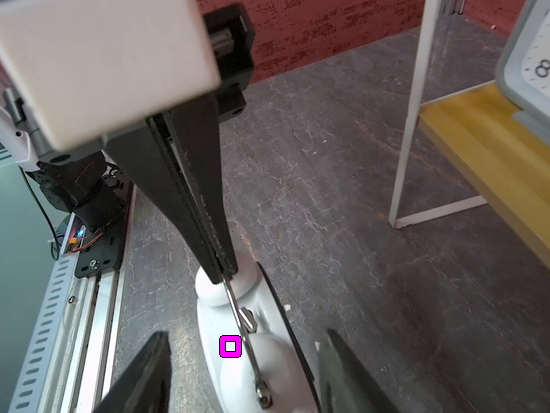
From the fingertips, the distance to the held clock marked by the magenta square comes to 52 mm.
